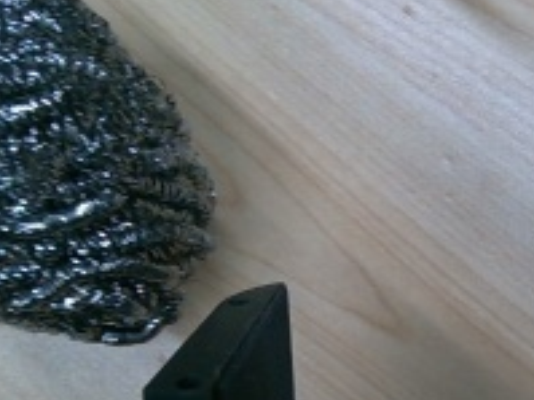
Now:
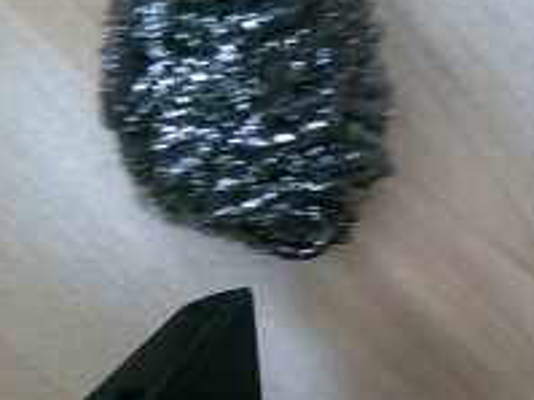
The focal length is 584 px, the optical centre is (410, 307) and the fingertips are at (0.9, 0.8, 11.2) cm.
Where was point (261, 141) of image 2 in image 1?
[33, 227]
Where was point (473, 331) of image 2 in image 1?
[335, 398]
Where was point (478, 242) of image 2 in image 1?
[329, 308]
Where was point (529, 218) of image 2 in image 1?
[377, 279]
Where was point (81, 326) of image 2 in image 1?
out of view
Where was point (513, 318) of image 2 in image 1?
[374, 379]
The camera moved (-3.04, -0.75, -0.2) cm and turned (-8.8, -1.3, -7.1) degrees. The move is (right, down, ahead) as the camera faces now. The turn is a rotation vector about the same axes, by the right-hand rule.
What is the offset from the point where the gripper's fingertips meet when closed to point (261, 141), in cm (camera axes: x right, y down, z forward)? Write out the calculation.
In image 1: (33, 227)
Lens distortion: small
With the camera's turn undone = (33, 227) rotated by (8.8, 1.3, 7.1) degrees = (56, 88)
Parallax in x = 56 - 261 = -205 px
Pixels from centre = 56 - 410 = -354 px
Depth = (focal length * move right - pixels from centre * move ahead) / parallax = (584 * (-3.04) - (-354) * (-0.2)) / (-205) = (-1775.36 - 70.8) / (-205) = -1846.16 / (-205) = 9.0 cm
Right of the camera = (x - centre x) * depth / focal length = (261 - 410) * 9.0 / 584 = -2.3 cm
Down from the camera = (y - centre y) * depth / focal length = (141 - 307) * 9.0 / 584 = -2.6 cm
Offset = (right, down, depth) - fingertips = (-2.3, -2.6, 9.0) - (0.9, 0.8, 11.2) = (-3.2, -3.4, -2.2) cm
If I closed now, would that point be between the fingertips? no
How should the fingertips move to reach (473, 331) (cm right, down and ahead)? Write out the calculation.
In image 1: (335, 398)
Lens distortion: small
With the camera's turn undone = (335, 398) rotated by (8.8, 1.3, 7.1) degrees = (344, 299)
Parallax in x = 344 - 473 = -129 px
Pixels from centre = 344 - 410 = -66 px
Depth = (focal length * move right - pixels from centre * move ahead) / parallax = (584 * (-3.04) - (-66) * (-0.2)) / (-129) = (-1775.36 - 13.2) / (-129) = -1788.56 / (-129) = 13.9 cm
Right of the camera = (x - centre x) * depth / focal length = (473 - 410) * 13.9 / 584 = 1.5 cm
Down from the camera = (y - centre y) * depth / focal length = (331 - 307) * 13.9 / 584 = 0.6 cm
Offset = (right, down, depth) - fingertips = (1.5, 0.6, 13.9) - (0.9, 0.8, 11.2) = (0.6, -0.2, 2.7) cm
If I closed now, would that point be between the fingertips? no
